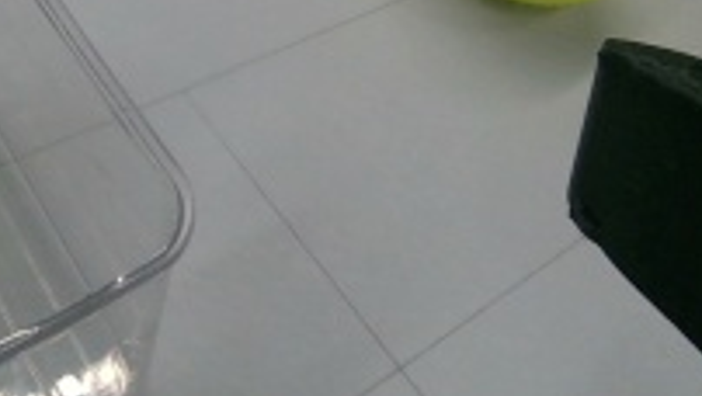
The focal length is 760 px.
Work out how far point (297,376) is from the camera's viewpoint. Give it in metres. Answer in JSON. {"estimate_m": 0.167}
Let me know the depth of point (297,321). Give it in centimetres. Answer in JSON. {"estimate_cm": 17.4}
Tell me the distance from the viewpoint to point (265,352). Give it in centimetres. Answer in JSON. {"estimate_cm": 16.8}
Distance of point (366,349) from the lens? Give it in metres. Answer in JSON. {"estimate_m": 0.176}
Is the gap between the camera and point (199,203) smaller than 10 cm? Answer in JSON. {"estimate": false}
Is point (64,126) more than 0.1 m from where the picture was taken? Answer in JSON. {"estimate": true}
